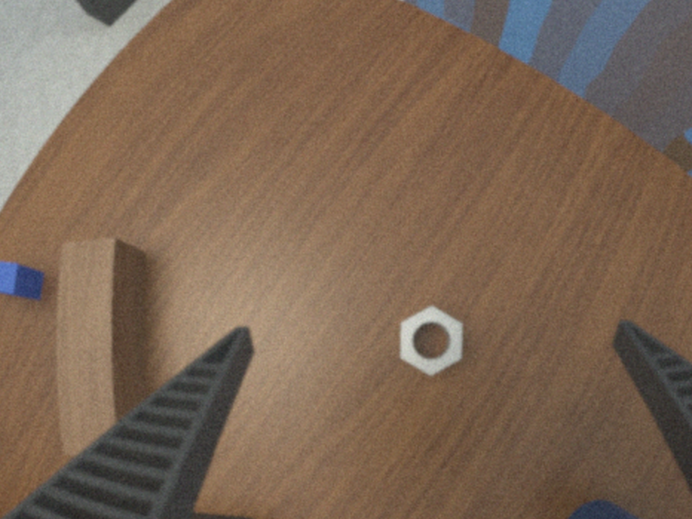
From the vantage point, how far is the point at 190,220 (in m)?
0.273

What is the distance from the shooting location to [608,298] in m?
0.233

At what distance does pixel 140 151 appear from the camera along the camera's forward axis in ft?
0.951

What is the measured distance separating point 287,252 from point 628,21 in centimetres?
54.8

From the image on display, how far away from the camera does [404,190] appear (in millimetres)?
261

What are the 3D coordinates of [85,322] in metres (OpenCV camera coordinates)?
(-0.155, 0.038, 0.227)

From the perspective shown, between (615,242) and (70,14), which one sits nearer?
(615,242)

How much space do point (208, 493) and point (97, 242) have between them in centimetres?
16.5

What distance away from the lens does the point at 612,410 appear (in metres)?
0.218

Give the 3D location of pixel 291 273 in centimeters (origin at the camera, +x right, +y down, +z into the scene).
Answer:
(-3.2, 0.8, 25.8)

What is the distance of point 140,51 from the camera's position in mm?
314

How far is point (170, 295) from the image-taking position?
0.263 m

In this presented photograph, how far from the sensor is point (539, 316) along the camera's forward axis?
23.6 cm

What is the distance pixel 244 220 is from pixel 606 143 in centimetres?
24.8

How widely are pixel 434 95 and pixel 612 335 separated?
0.638ft

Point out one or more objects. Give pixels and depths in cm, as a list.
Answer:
- block [98, 338]: 22.4 cm
- nut [452, 332]: 22.4 cm
